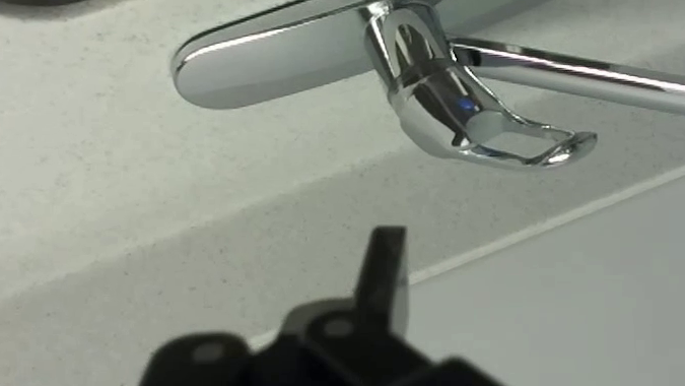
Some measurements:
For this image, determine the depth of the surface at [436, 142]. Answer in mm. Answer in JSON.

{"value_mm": 368}

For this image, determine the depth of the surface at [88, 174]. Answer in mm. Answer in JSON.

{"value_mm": 487}

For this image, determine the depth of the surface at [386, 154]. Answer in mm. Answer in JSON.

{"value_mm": 550}

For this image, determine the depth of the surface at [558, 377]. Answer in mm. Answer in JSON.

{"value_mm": 500}

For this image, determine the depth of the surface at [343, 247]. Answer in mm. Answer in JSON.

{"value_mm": 526}

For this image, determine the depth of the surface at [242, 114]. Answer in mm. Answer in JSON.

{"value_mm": 476}

